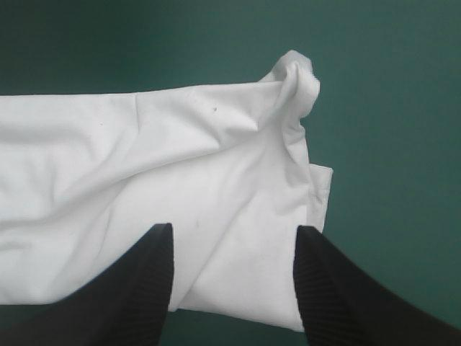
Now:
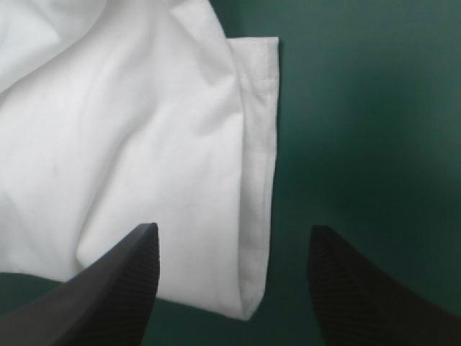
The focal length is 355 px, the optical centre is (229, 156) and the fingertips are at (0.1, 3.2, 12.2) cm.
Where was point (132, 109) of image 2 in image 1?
[247, 194]
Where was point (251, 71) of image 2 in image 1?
[318, 183]
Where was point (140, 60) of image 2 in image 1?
[254, 166]
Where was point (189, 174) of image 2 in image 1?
[272, 238]
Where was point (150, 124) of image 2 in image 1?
[250, 204]
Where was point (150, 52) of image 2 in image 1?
[260, 162]
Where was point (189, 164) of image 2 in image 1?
[273, 232]
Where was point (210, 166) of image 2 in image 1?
[287, 234]
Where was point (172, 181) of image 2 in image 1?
[262, 241]
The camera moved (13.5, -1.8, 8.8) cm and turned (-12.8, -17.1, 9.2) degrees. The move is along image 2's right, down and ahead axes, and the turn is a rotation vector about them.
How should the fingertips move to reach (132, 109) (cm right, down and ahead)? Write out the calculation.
Same point in image 1: (247, 194)
Lens distortion: small
Corrected for the turn = (247, 194) rotated by (12.8, 17.1, -9.2) degrees = (358, 101)
Disparity in x = 358 − 132 = 226 px
Pixels from centre = 358 − 229 = 129 px
Depth = (focal length × move right − pixels from centre × move ahead) / disparity = (355 × 13.5 − 129 × 8.8) / 226 = (4792.5 − 1135.2) / 226 = 3657.3 / 226 = 16.2 cm
Right of the camera = (x − centre x) × depth / focal length = (132 − 229) × 16.2 / 355 = -4.4 cm
Down from the camera = (y − centre y) × depth / focal length = (109 − 156) × 16.2 / 355 = -2.1 cm
From the fingertips = (right, down, depth) − fingertips = (-4.4, -2.1, 16.2) − (0.1, 3.2, 12.2) = (-4.5, -5.3, 4.0) cm
Would closing now pinch that exact spot? no
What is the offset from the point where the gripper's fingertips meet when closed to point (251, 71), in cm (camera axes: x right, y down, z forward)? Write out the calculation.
Same point in image 1: (318, 183)
Lens distortion: small
Corrected for the turn = (318, 183) rotated by (12.8, 17.1, -9.2) degrees = (443, 75)
Disparity in x = 443 − 251 = 192 px
Pixels from centre = 443 − 229 = 214 px
Depth = (focal length × move right − pixels from centre × move ahead) / disparity = (355 × 13.5 − 214 × 8.8) / 192 = (4792.5 − 1883.2) / 192 = 2909.3 / 192 = 15.2 cm
Right of the camera = (x − centre x) × depth / focal length = (251 − 229) × 15.2 / 355 = 0.9 cm
Down from the camera = (y − centre y) × depth / focal length = (71 − 156) × 15.2 / 355 = -3.6 cm
From the fingertips = (right, down, depth) − fingertips = (0.9, -3.6, 15.2) − (0.1, 3.2, 12.2) = (0.8, -6.8, 3.0) cm
Would closing now pinch that exact spot? no
